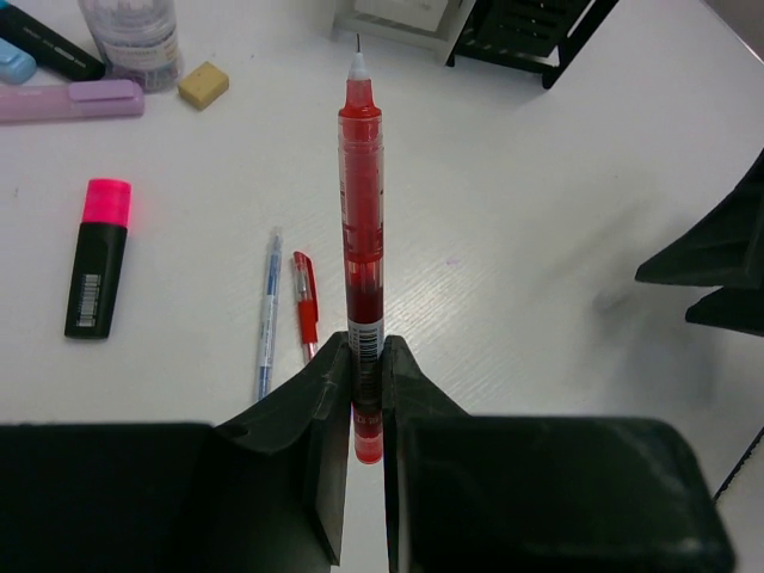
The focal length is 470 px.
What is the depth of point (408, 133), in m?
0.39
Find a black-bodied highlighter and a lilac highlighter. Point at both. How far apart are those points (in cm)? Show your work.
Black-bodied highlighter: at (94, 257), depth ≈ 28.8 cm
Lilac highlighter: at (73, 102), depth ≈ 31.9 cm
Difference in the image plane ≈ 11.6 cm
Depth difference = 31.9 − 28.8 = 3.1 cm
Straight-line distance = √(difference in the image plane² + depth difference²) = √(11.6² + 3.1²) = 12.0 cm
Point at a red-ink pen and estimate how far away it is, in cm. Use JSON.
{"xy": [361, 215], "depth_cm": 10.5}
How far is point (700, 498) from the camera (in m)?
0.03
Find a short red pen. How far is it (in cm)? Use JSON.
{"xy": [306, 305], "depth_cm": 31.5}
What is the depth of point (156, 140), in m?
0.34
